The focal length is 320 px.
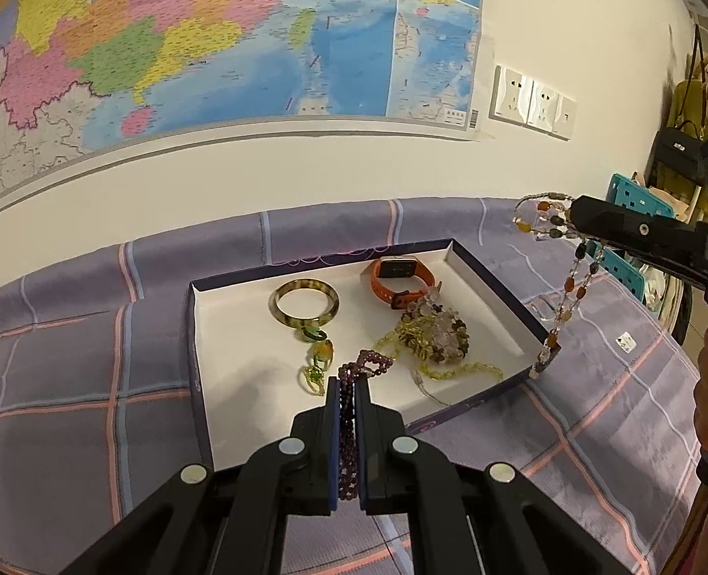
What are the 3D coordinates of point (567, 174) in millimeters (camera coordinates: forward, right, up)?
(540, 470, 256)

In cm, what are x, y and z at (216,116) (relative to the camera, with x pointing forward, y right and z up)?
(26.7, -13.9, 18.1)

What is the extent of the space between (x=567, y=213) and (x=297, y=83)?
28.6cm

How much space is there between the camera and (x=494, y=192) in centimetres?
48.7

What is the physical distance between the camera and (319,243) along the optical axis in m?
0.382

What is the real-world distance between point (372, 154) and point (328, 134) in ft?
0.211

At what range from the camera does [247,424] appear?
19.7cm

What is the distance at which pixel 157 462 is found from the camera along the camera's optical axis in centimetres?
15.9

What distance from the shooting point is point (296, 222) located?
363mm

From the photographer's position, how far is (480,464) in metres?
0.186

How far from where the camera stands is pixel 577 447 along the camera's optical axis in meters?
0.192

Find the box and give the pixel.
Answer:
(505,292)

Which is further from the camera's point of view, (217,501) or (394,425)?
(394,425)

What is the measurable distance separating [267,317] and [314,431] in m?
0.204

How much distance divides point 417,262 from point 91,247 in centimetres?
38.8

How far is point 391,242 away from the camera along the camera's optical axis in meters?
0.424

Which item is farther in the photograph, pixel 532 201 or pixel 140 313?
pixel 140 313
